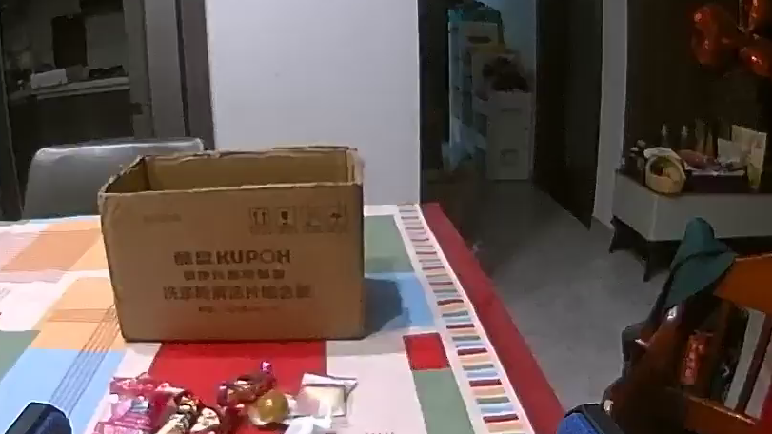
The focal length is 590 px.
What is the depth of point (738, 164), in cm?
214.1
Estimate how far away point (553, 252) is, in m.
2.606
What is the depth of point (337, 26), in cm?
157.8
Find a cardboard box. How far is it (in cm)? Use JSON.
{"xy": [218, 244], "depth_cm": 50.7}
